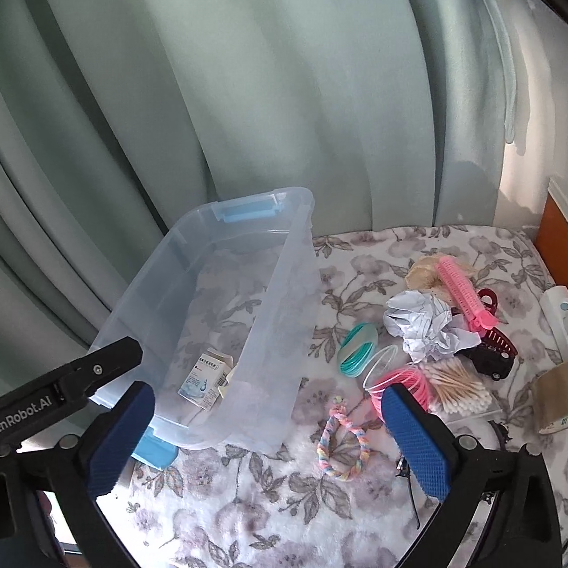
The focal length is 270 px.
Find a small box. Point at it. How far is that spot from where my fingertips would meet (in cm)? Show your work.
Where the fingertips would meet: pixel (267, 378), depth ≈ 12.9 cm
Small box: pixel (203, 381), depth ≈ 35.0 cm
Forward = object depth − fingertip depth = 35.0 − 12.9 = 22.1 cm
Right of the fingertips ≈ -8.5 cm
Down from the fingertips ≈ 6.9 cm
Straight-line distance = √(forward² + right² + down²) = √(22.1² + (-8.5)² + 6.9²) = 24.7 cm
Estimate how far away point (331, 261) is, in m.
0.45
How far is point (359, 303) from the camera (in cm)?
37.1
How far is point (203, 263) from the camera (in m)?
0.42
